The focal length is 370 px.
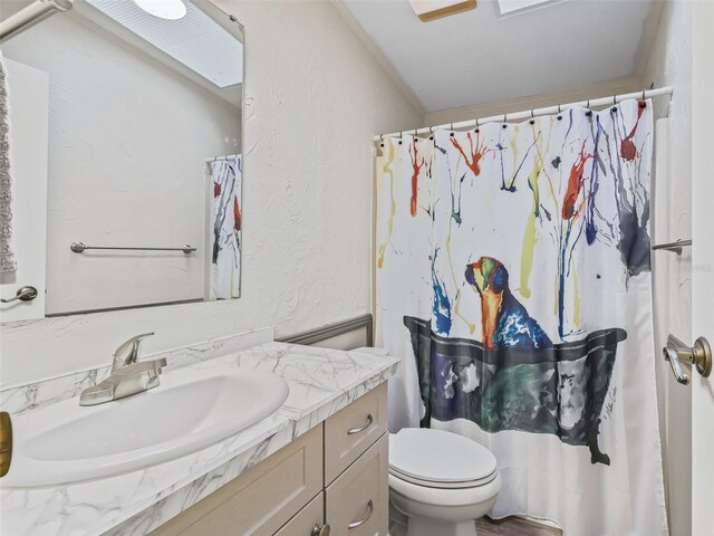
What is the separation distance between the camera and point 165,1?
1.05m

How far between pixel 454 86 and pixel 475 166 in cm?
99

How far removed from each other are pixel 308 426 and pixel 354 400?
0.61 ft

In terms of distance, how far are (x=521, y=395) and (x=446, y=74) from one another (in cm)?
192

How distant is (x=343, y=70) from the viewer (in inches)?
72.9

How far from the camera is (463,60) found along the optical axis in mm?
2186

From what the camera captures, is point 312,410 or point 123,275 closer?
point 312,410

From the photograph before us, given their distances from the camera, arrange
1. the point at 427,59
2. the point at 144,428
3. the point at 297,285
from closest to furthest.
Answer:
the point at 144,428 → the point at 297,285 → the point at 427,59

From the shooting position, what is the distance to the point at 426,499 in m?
1.31

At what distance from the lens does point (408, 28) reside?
1.90 metres

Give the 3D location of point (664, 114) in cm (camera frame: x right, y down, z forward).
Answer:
(132, -66, 161)

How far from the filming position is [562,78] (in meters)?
2.40

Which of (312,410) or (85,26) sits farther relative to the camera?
(85,26)

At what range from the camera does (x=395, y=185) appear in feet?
6.75

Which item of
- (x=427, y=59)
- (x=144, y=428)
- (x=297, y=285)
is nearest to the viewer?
(x=144, y=428)

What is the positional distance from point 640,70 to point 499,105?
33.2 inches

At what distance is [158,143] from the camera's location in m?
1.03

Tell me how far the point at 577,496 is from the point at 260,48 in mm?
2233

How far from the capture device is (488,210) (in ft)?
5.92

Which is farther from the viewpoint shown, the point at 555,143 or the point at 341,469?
the point at 555,143

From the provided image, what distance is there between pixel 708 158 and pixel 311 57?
1471 millimetres

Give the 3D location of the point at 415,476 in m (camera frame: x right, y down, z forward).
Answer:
(0.21, 0.76, 1.36)

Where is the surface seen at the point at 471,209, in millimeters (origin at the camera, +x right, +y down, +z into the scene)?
(562, -288, 1837)
